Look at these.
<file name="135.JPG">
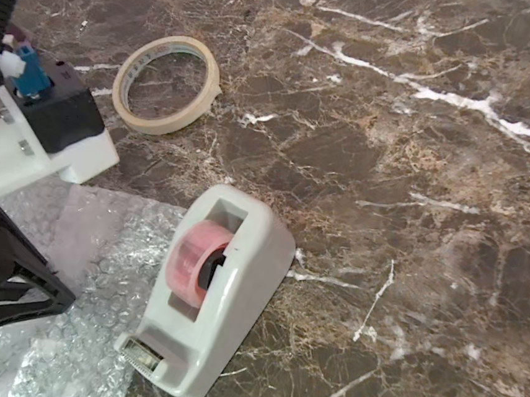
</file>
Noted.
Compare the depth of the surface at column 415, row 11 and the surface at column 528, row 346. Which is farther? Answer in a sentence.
Of the surface at column 415, row 11 and the surface at column 528, row 346, the camera is farther from the surface at column 415, row 11.
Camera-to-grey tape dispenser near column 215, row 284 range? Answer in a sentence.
The image puts the grey tape dispenser near column 215, row 284 at a depth of 241 millimetres.
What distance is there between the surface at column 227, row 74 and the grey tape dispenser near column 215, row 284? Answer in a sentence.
The grey tape dispenser near column 215, row 284 lies at a distance from the surface at column 227, row 74 of about 200 millimetres.
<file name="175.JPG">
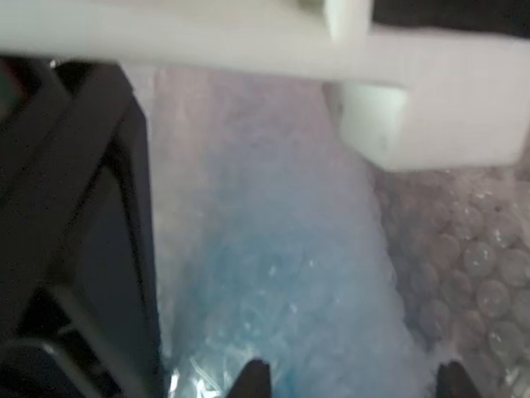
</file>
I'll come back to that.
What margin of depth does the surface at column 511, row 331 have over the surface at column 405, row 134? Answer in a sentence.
Relative to the camera, the surface at column 511, row 331 is deeper than the surface at column 405, row 134 by 66 millimetres.
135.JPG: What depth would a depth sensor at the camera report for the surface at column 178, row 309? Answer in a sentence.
From where the picture was taken, the surface at column 178, row 309 is about 252 millimetres away.
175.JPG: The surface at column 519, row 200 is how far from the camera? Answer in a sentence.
In camera coordinates, the surface at column 519, row 200 has a depth of 134 millimetres.
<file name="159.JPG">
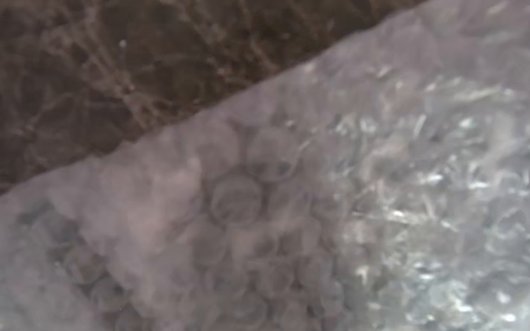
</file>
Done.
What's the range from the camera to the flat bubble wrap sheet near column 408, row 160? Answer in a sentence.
The image puts the flat bubble wrap sheet near column 408, row 160 at a depth of 67 millimetres.
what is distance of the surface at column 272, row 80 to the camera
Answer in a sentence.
The camera sees the surface at column 272, row 80 at a depth of 62 millimetres.
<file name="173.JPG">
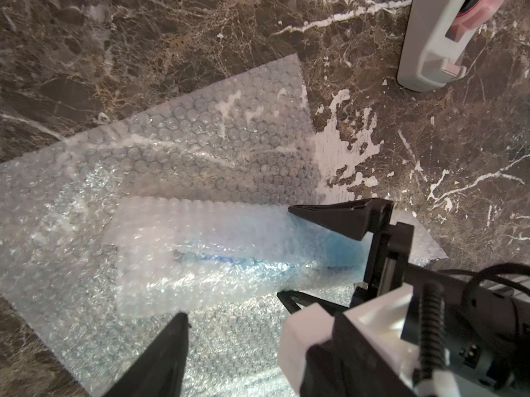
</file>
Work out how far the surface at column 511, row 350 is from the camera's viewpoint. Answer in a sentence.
The z-distance from the camera to the surface at column 511, row 350 is 130 millimetres.
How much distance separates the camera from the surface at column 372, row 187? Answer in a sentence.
The surface at column 372, row 187 lies at roughly 290 millimetres from the camera.
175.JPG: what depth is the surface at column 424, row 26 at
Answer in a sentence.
The surface at column 424, row 26 has a depth from the camera of 55 millimetres.
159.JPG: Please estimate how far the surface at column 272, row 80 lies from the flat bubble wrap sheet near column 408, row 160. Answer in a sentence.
Measured point to point, the surface at column 272, row 80 and the flat bubble wrap sheet near column 408, row 160 are 33 millimetres apart.
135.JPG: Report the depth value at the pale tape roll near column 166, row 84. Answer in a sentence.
The range from the camera to the pale tape roll near column 166, row 84 is 393 millimetres.
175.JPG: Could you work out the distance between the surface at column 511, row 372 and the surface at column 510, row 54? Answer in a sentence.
The surface at column 511, row 372 and the surface at column 510, row 54 sit about 99 millimetres from each other.
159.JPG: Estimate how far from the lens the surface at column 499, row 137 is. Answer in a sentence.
The surface at column 499, row 137 appears at a camera distance of 65 millimetres.
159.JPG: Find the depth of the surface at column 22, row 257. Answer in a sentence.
Relative to the camera, the surface at column 22, row 257 sits at a depth of 75 millimetres.
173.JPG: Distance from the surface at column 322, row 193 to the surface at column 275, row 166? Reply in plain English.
Straight-line distance, the surface at column 275, row 166 to the surface at column 322, row 193: 70 millimetres.
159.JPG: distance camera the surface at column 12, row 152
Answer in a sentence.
The camera sees the surface at column 12, row 152 at a depth of 67 millimetres.
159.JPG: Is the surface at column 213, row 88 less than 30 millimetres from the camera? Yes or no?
no
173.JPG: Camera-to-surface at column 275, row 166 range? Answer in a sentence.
The image puts the surface at column 275, row 166 at a depth of 236 millimetres.
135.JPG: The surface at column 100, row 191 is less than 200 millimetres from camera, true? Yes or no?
no
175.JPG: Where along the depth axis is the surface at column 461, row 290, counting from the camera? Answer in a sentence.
The surface at column 461, row 290 sits 139 millimetres from the camera.
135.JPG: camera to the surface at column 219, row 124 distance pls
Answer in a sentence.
The camera sees the surface at column 219, row 124 at a depth of 356 millimetres.
